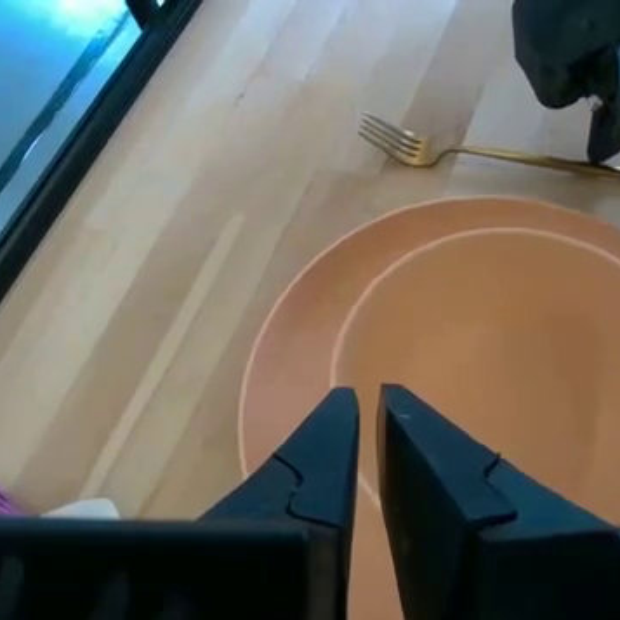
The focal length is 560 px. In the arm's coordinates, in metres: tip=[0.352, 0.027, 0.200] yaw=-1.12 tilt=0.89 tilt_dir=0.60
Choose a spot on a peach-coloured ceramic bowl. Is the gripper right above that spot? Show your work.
Peach-coloured ceramic bowl: pixel (507, 320)
Going straight down, the gripper lands at: (405, 556)
Offset right in the image ≈ 0.065 m
Offset up in the image ≈ 0.112 m
Image right, in the arm's axes = (cos(yaw), sin(yaw)) = (cos(-1.12), sin(-1.12)) = (0.436, -0.900)
Image up, in the arm's axes = (-sin(yaw), cos(yaw)) = (0.900, 0.436)
Move = offset right · image right + offset up · image up = 0.065 · (0.436, -0.900) + 0.112 · (0.900, 0.436) = (0.129, -0.010) m
Goal = tip + move = (0.352, 0.027) + (0.129, -0.010) = (0.481, 0.017) m
Distance to move = √(0.129² + (-0.010)²) = 0.129 m
Lined up (within 0.02 m)? 0.129 ≥ 0.02, so no
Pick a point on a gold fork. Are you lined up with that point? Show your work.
Gold fork: pixel (408, 146)
Going straight down, the gripper lands at: (405, 556)
Offset right in the image ≈ 0.027 m
Offset up in the image ≈ 0.268 m
Image right, in the arm's axes = (cos(yaw), sin(yaw)) = (cos(-1.12), sin(-1.12)) = (0.436, -0.900)
Image up, in the arm's axes = (-sin(yaw), cos(yaw)) = (0.900, 0.436)
Move = offset right · image right + offset up · image up = 0.027 · (0.436, -0.900) + 0.268 · (0.900, 0.436) = (0.253, 0.093) m
Goal = tip + move = (0.352, 0.027) + (0.253, 0.093) = (0.605, 0.120) m
Distance to move = √(0.253² + 0.093²) = 0.270 m
Lined up (within 0.02 m)? 0.270 ≥ 0.02, so no
